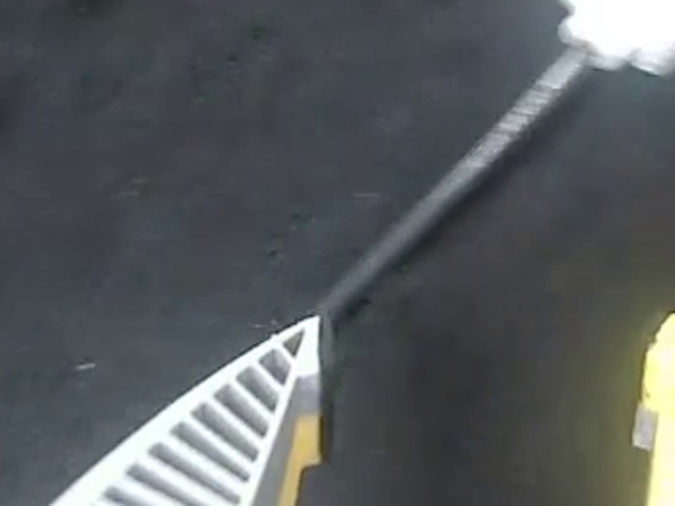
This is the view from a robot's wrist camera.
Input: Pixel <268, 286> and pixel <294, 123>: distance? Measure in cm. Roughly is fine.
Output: 3 centimeters.
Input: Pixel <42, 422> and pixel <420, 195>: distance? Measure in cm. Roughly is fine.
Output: 8 centimeters.
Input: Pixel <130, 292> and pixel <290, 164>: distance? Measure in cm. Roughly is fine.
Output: 4 centimeters.
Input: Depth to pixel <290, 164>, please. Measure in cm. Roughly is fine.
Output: 17 centimeters.
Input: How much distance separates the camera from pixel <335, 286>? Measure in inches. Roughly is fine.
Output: 6 inches.
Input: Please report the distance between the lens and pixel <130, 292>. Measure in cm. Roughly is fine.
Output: 16 centimeters.
